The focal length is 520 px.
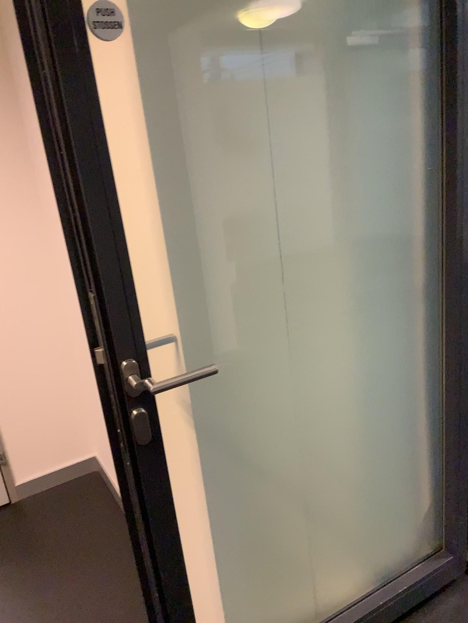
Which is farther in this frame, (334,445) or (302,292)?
(334,445)

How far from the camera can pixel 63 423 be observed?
2.50 metres

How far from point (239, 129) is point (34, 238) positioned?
1.39 meters

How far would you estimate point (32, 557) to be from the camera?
205 centimetres

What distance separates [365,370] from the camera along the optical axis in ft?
4.70

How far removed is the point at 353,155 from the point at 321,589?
1219 mm

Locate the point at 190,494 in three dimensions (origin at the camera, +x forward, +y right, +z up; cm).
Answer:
(127, -11, -47)

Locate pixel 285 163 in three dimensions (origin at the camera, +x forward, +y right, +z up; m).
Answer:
(1.16, 0.12, 0.32)

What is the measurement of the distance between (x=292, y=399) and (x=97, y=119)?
815 millimetres

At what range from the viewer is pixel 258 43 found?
42.4 inches

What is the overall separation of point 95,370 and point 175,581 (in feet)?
1.62

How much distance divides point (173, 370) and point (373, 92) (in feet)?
2.67

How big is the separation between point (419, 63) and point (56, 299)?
1.75m

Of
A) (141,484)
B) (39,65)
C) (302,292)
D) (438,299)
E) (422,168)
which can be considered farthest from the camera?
(438,299)

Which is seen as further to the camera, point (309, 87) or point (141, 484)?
point (309, 87)

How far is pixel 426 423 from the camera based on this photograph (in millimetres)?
1598

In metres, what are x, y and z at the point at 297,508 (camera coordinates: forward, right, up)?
(1.39, 0.17, -0.55)

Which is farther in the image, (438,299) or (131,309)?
(438,299)

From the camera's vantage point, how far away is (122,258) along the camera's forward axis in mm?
908

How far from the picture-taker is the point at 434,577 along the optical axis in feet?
5.25

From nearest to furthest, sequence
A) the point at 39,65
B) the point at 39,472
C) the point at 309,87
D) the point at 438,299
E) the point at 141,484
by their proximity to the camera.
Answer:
1. the point at 39,65
2. the point at 141,484
3. the point at 309,87
4. the point at 438,299
5. the point at 39,472

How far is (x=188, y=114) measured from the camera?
1.03 metres

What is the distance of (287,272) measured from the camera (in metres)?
1.23
